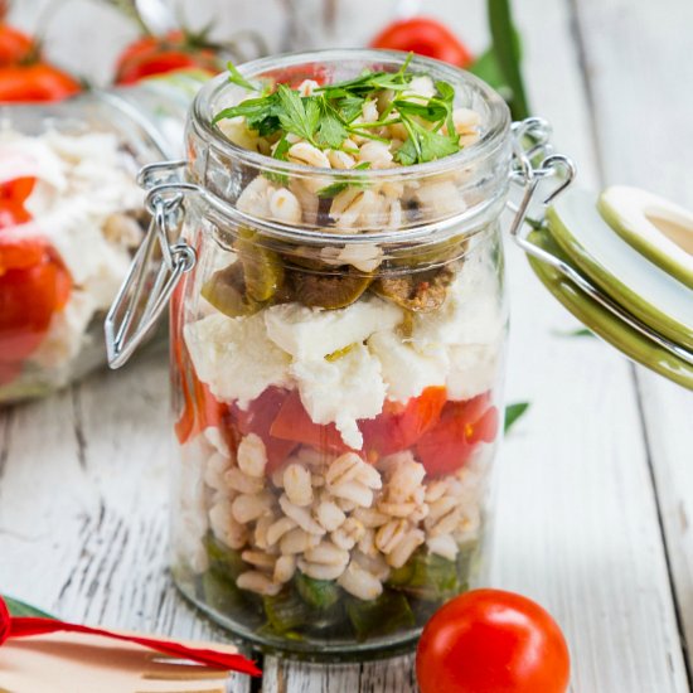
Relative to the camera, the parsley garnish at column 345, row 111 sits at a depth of 429 mm.
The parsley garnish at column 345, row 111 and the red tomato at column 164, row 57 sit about 290 mm from each other.
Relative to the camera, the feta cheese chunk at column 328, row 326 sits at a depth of 417 mm.
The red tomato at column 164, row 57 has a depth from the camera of 704 mm.
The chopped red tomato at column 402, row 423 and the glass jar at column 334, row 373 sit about 24 mm from each other.
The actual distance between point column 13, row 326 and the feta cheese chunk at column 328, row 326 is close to 154 mm.
